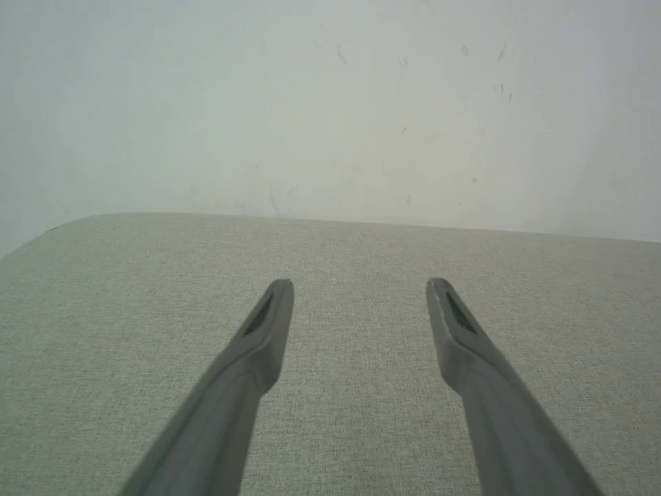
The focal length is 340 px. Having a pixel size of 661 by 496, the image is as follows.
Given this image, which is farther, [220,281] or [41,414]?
[220,281]

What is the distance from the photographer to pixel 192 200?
0.68m

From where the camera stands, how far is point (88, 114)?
603mm

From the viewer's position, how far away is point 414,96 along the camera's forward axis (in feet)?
1.86

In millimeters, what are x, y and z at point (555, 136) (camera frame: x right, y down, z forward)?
(423, -212, 588)

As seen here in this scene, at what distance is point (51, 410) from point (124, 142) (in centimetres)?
51.8

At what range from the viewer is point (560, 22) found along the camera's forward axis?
1.632 feet

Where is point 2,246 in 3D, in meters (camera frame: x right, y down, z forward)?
(-0.654, -0.004, 0.732)

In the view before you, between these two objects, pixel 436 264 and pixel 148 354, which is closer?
pixel 148 354

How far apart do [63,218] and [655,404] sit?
907 mm

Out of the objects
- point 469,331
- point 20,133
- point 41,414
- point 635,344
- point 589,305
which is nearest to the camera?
point 469,331

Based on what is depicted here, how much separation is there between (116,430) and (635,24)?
85.4 centimetres

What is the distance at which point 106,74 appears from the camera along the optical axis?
22.45 inches

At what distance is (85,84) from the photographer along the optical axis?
0.58 metres

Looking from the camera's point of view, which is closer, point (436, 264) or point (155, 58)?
point (436, 264)

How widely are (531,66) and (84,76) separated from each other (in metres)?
0.74

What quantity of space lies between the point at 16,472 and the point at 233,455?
226mm

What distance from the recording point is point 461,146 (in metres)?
0.60

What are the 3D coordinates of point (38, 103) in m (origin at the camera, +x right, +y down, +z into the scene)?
(-0.483, -0.239, 0.595)

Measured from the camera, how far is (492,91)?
1.824 ft

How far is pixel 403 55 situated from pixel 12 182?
0.74 meters

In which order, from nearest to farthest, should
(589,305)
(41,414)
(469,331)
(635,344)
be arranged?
1. (469,331)
2. (41,414)
3. (635,344)
4. (589,305)

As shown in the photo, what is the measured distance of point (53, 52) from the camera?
21.85 inches
